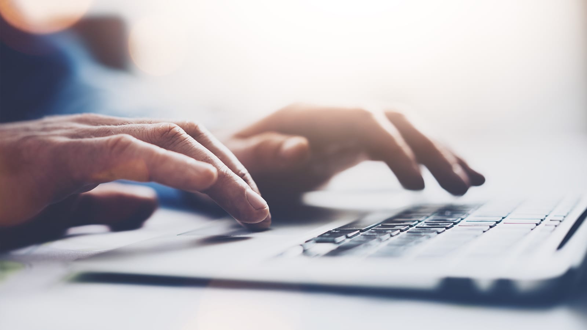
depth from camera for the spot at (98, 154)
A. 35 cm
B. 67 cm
A.

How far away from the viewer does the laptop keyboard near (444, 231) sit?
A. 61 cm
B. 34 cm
B.

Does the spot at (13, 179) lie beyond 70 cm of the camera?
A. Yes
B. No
B.

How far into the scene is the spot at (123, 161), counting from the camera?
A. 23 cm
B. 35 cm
B.

